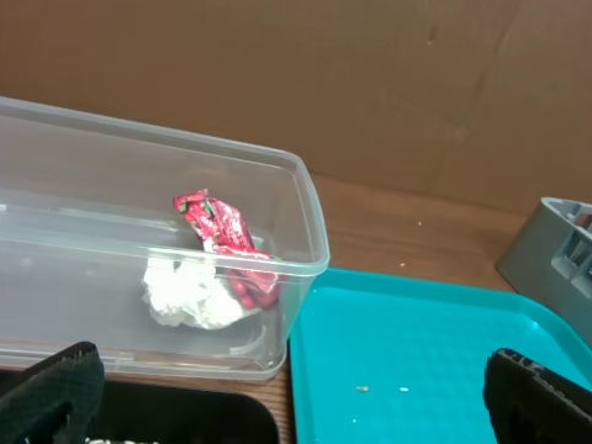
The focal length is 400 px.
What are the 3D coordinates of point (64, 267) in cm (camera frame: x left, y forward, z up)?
(12.8, 22.1, -2.5)

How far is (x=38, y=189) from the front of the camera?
38.0 cm

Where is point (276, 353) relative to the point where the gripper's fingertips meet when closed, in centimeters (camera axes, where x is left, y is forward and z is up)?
(1.3, 19.6, -6.1)

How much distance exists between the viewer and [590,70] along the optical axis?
1.908 feet

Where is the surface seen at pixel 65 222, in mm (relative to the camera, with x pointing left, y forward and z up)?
(216, 374, -1)

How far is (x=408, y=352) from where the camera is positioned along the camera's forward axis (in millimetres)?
341

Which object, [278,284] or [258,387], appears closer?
[278,284]

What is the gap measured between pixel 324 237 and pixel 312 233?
0.018 m

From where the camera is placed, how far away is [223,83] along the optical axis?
1.795ft

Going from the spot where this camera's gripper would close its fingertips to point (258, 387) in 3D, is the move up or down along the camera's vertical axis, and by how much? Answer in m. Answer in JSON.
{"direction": "down", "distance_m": 0.082}

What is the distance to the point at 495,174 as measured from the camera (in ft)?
2.158

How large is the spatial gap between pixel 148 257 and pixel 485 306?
0.357m

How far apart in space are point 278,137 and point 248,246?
0.950ft

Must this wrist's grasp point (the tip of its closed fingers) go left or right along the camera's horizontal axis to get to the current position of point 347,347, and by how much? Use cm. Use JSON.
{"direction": "right", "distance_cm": 4.3}

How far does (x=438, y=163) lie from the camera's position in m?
0.638

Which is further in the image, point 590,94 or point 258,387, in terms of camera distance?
point 590,94

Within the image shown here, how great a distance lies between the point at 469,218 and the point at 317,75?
323 mm

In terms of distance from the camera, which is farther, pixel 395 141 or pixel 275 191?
pixel 395 141

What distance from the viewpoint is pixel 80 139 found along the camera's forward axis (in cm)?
35.6

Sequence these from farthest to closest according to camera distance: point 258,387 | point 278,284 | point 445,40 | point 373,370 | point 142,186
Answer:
point 445,40, point 142,186, point 373,370, point 258,387, point 278,284

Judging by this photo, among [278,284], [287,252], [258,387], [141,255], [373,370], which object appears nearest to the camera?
[141,255]

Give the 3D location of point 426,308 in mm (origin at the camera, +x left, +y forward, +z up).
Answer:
(-130, 400, -87)

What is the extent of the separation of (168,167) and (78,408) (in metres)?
0.317

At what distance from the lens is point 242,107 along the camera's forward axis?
567 millimetres

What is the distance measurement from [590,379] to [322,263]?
0.308 meters

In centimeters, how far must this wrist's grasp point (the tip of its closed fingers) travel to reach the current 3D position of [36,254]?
18.3

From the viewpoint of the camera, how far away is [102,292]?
23.7 cm
